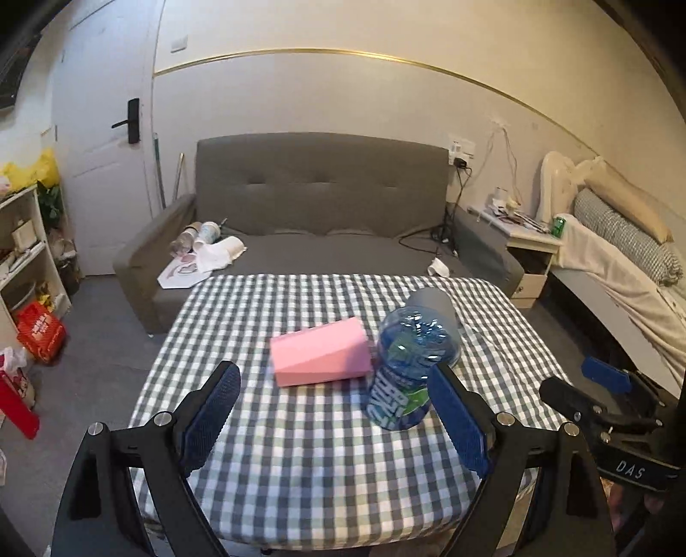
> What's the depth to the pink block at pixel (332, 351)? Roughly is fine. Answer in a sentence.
Looking through the camera, the pink block at pixel (332, 351) is about 25 cm away.
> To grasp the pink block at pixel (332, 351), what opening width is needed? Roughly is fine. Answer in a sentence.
From the image, the width of the pink block at pixel (332, 351) is estimated at 6 cm.
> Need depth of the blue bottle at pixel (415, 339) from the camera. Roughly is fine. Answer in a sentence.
Seen from the camera, the blue bottle at pixel (415, 339) lies at a depth of 19 cm.
